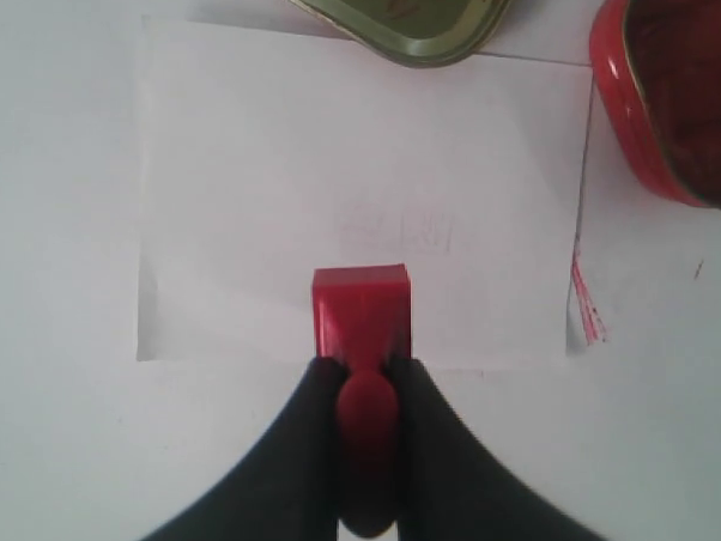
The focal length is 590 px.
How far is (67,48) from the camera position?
17.5 cm

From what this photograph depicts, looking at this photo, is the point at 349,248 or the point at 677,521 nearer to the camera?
the point at 349,248

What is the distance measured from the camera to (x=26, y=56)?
0.572 feet

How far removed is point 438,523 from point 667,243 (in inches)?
6.90

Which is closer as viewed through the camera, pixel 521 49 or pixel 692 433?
pixel 521 49

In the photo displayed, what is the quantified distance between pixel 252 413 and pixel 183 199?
73 mm

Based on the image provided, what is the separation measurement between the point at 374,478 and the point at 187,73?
0.136m

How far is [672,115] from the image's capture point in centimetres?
19.1

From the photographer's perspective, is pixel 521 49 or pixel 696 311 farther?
pixel 696 311

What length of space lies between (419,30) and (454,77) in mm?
19

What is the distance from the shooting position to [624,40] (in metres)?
0.176

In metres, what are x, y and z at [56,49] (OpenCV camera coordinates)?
(-0.091, -0.066, 0.175)

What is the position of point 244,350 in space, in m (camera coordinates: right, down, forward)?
(-0.038, 0.026, 0.194)

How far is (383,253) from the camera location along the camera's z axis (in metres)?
0.195

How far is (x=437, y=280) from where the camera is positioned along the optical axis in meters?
0.198

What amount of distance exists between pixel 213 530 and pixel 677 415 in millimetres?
200

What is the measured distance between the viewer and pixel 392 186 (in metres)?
0.192

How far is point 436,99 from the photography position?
19.0 cm

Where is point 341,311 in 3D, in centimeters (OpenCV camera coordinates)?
(-0.4, 0.8, 11.7)

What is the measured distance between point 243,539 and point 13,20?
0.175 metres

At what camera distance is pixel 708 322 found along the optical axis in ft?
0.701
